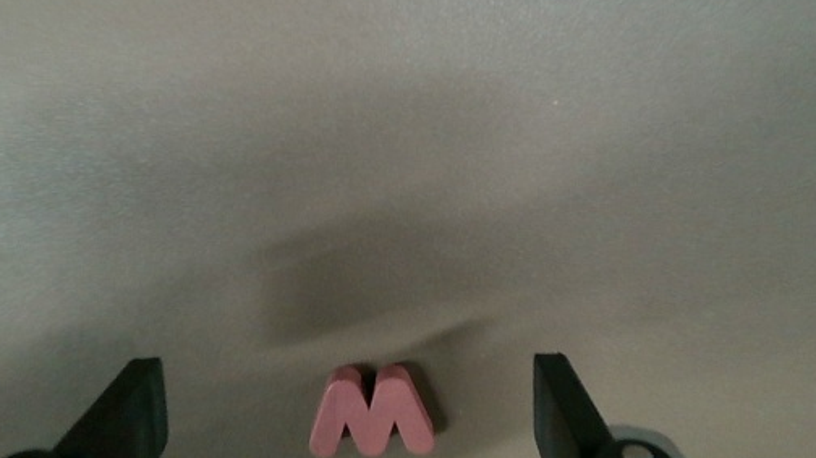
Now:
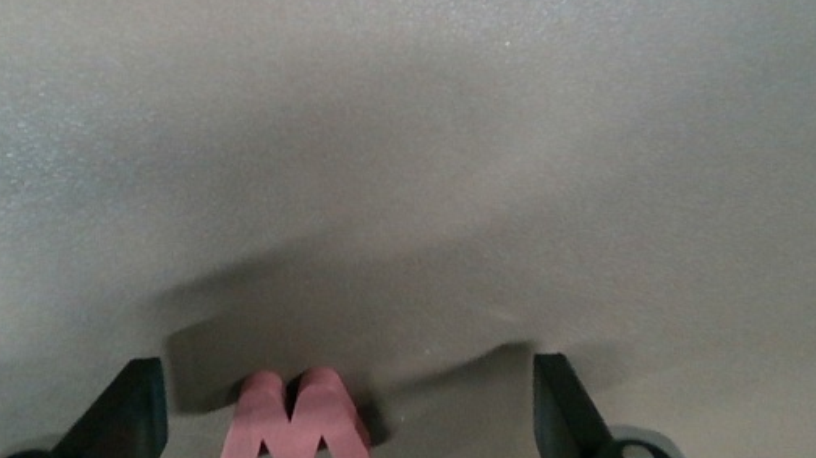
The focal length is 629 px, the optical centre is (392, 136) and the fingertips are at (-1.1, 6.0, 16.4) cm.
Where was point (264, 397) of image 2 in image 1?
[346, 387]
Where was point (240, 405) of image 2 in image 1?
[327, 393]
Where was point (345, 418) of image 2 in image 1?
[414, 407]
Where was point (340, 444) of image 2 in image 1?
[410, 429]
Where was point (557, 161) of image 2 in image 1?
[559, 165]
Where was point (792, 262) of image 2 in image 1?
[775, 254]
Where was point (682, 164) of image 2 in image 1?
[678, 173]
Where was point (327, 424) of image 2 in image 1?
[399, 412]
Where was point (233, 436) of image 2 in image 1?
[321, 419]
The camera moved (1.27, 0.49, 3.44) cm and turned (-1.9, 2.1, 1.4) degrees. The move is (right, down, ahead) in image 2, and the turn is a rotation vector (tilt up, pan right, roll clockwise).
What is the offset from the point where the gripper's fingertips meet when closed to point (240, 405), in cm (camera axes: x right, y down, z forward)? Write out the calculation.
Same point in image 1: (327, 393)
Lens distortion: small
Without the rotation = (327, 393) rotated by (1.9, -2.1, -1.4) degrees = (311, 372)
Disparity in x = 311 - 240 = 71 px
Pixels from centre = 311 - 392 = -81 px
Depth = (focal length * move right - pixels from centre * move ahead) / disparity = (629 * 1.27 - (-81) * 3.44) / 71 = (798.83 - (-278.64)) / 71 = 1077.47 / 71 = 15.2 cm
Right of the camera = (x - centre x) * depth / focal length = (240 - 392) * 15.2 / 629 = -3.7 cm
Down from the camera = (y - centre y) * depth / focal length = (405 - 136) * 15.2 / 629 = 6.5 cm
Offset = (right, down, depth) - fingertips = (-3.7, 6.5, 15.2) - (-1.1, 6.0, 16.4) = (-2.6, 0.5, -1.2) cm
Would closing now pinch that exact spot? maybe
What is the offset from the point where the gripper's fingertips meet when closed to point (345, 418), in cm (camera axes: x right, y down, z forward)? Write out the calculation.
Same point in image 1: (414, 407)
Lens distortion: small
Without the rotation = (414, 407) rotated by (1.9, -2.1, -1.4) degrees = (397, 382)
Disparity in x = 397 - 345 = 52 px
Pixels from centre = 397 - 392 = 5 px
Depth = (focal length * move right - pixels from centre * move ahead) / disparity = (629 * 1.27 - 5 * 3.44) / 52 = (798.83 - 17.2) / 52 = 781.63 / 52 = 15.0 cm
Right of the camera = (x - centre x) * depth / focal length = (345 - 392) * 15.0 / 629 = -1.1 cm
Down from the camera = (y - centre y) * depth / focal length = (418 - 136) * 15.0 / 629 = 6.7 cm
Offset = (right, down, depth) - fingertips = (-1.1, 6.7, 15.0) - (-1.1, 6.0, 16.4) = (0.0, 0.7, -1.4) cm
Would closing now pinch that exact spot? yes
